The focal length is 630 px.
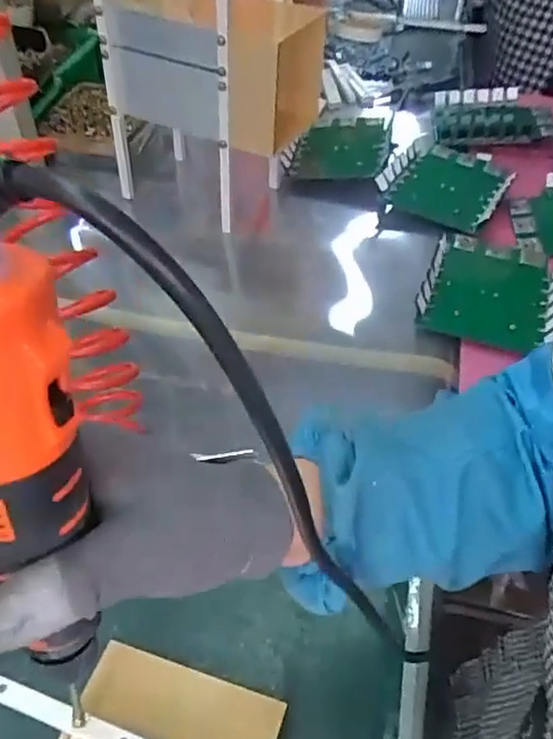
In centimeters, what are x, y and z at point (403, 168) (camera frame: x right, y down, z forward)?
(17.3, -27.2, 86.7)

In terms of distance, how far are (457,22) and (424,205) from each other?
2.567 ft

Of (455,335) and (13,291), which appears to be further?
(455,335)

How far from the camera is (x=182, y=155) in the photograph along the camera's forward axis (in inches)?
37.30

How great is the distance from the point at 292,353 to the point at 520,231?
380mm

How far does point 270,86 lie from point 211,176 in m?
0.26

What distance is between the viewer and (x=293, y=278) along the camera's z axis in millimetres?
766

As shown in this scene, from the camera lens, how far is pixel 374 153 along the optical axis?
0.93m

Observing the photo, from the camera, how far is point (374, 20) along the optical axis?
1.34 meters

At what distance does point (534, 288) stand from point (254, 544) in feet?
1.94

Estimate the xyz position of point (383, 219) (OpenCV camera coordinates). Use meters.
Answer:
(0.149, -0.208, 0.883)

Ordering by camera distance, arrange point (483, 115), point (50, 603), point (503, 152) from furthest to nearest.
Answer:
1. point (483, 115)
2. point (503, 152)
3. point (50, 603)

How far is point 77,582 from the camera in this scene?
0.21 metres

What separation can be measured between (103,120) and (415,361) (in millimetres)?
639

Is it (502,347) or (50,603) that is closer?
(50,603)

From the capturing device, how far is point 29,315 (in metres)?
0.16

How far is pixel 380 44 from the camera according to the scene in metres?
1.26

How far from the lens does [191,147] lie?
0.93 m

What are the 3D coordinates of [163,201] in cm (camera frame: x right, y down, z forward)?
(-15.4, -22.9, 87.5)

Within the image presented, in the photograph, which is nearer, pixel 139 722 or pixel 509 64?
pixel 139 722

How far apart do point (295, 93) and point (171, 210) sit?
0.23 m

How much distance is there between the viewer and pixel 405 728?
421 millimetres

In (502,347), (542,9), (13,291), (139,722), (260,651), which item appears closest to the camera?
(13,291)
